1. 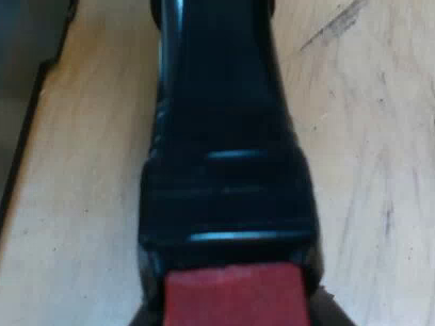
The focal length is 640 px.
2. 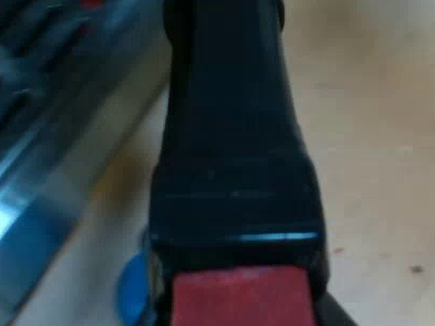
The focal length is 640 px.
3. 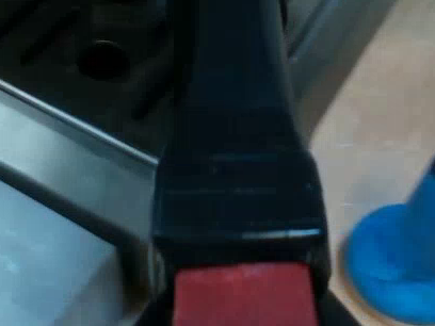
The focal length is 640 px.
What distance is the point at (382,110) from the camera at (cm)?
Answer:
I'd estimate 30.9 cm.
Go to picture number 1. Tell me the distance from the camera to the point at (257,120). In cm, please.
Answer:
10.6 cm or so.
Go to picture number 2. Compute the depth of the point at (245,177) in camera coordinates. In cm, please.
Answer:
I'd say 9.6 cm.
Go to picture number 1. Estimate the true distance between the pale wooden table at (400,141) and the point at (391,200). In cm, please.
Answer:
Looks like 3.3 cm.
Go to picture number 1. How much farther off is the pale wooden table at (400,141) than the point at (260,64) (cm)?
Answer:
About 20.4 cm further away.
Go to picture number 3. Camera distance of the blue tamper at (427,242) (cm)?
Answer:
21.6 cm or so.
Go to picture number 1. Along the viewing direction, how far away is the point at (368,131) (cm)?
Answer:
I'd say 32.5 cm.
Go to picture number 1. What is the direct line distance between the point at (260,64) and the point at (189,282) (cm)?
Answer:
4.6 cm or so.
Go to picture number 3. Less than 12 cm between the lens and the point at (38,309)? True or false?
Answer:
false
